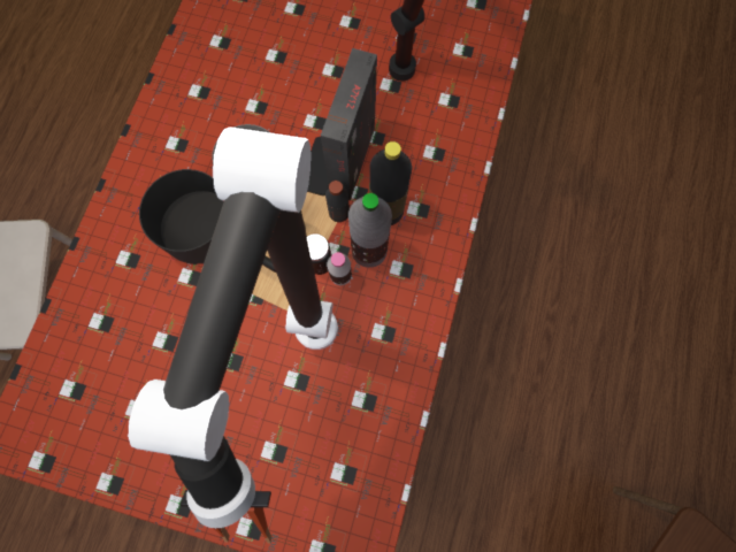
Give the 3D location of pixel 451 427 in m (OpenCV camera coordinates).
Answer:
(0.331, 0.601, 2.008)

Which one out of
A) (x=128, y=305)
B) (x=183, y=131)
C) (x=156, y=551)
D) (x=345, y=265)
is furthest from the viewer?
(x=156, y=551)

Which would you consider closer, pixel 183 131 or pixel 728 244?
pixel 183 131

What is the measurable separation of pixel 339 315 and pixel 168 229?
0.478m

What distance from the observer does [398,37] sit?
1233mm

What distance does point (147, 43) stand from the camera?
2.446 m

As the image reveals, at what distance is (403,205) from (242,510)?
74.3cm

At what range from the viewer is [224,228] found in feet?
1.669

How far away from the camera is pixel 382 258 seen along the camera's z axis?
3.926ft

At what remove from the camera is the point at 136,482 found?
1.108 m

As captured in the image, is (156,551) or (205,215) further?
(156,551)

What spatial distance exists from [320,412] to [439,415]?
989 mm

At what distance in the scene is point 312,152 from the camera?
4.263 feet

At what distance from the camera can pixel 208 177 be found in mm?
1177

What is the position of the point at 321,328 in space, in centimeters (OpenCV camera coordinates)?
(-9.2, 10.4, 100.2)

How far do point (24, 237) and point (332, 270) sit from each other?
4.082ft

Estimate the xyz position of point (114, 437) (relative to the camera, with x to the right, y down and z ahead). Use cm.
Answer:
(-56.8, 36.2, 113.2)

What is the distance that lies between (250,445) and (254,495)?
19.11 inches

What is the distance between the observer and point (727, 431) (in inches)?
79.05

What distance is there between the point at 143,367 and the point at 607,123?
221.5cm

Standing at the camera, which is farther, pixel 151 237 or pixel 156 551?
pixel 156 551

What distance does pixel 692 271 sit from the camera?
2.171 metres

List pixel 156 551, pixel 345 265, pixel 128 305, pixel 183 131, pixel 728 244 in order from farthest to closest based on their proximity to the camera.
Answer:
pixel 728 244, pixel 156 551, pixel 183 131, pixel 128 305, pixel 345 265
